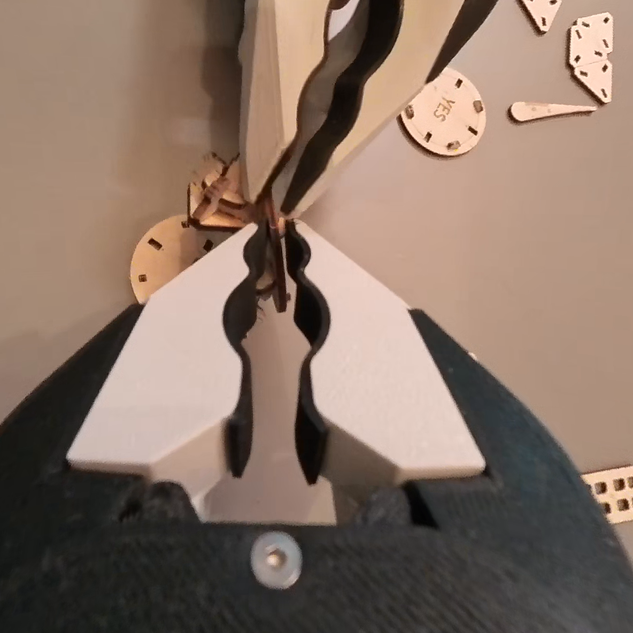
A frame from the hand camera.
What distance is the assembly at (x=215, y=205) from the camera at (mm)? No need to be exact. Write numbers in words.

One hundred thirty-seven millimetres.

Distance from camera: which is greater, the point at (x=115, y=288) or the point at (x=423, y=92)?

The point at (x=423, y=92).

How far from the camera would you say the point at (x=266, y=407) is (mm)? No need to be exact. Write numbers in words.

Two hundred one millimetres.

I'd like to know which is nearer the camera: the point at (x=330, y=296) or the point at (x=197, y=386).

The point at (x=197, y=386).

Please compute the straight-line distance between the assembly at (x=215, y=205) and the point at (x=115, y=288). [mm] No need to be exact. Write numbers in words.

Seventy-six millimetres.

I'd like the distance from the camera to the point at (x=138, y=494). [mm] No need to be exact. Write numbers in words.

Sixty-two millimetres.

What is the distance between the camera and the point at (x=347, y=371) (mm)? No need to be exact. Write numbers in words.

Eighty-two millimetres.

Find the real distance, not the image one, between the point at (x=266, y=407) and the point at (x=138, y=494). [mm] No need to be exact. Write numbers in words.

One hundred forty millimetres.

